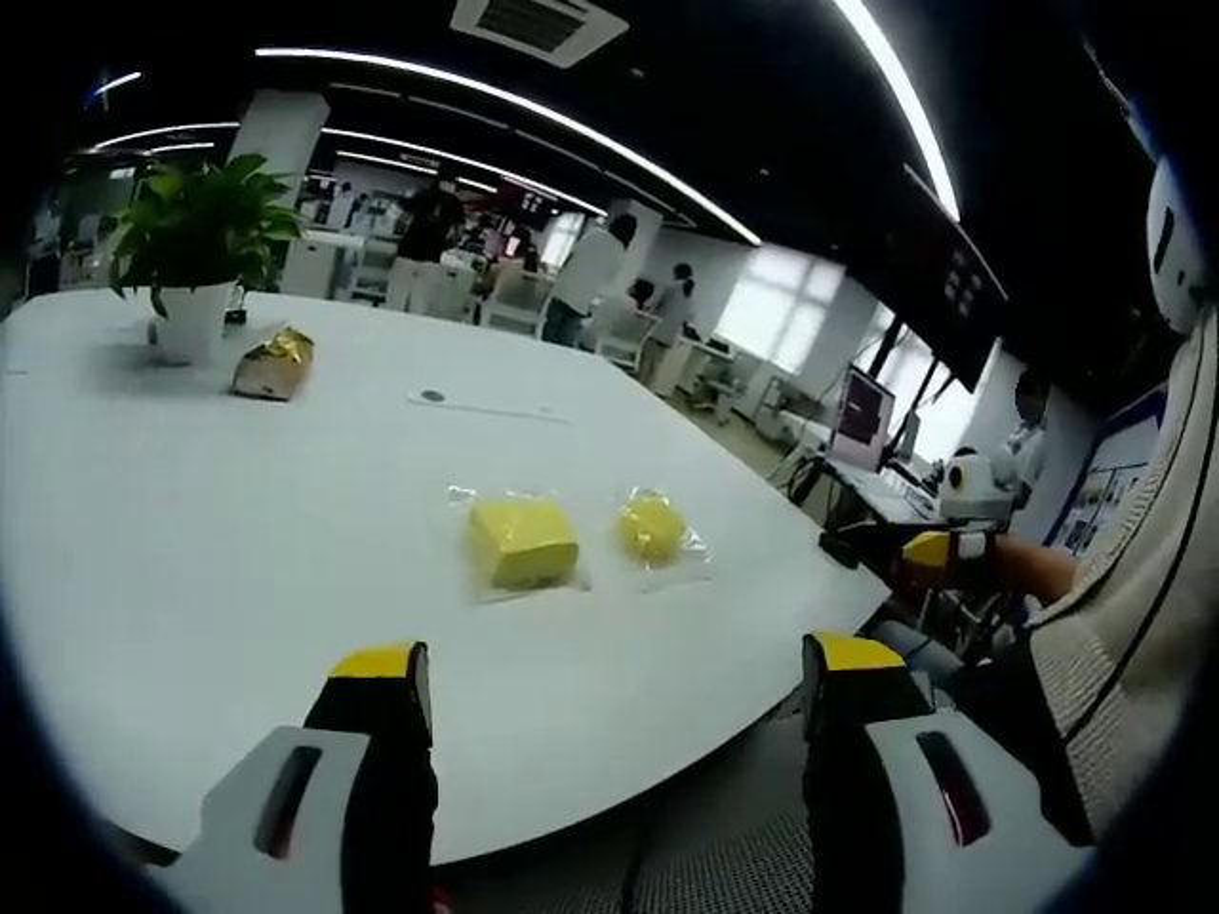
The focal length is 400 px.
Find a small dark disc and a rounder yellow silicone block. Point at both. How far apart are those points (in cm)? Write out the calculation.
Small dark disc: pixel (435, 398), depth: about 60.1 cm
Rounder yellow silicone block: pixel (654, 528), depth: about 45.6 cm
Difference in the image plane: about 38.0 cm
Depth difference = 60.1 - 45.6 = 14.5 cm
Total distance = sqrt(difference in the image plane^2 + depth difference^2) = sqrt(38.0^2 + 14.5^2) = 40.7 cm
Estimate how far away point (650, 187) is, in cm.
518.5
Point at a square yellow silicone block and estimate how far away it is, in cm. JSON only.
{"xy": [522, 541], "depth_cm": 33.8}
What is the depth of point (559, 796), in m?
0.184
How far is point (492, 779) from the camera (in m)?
0.179
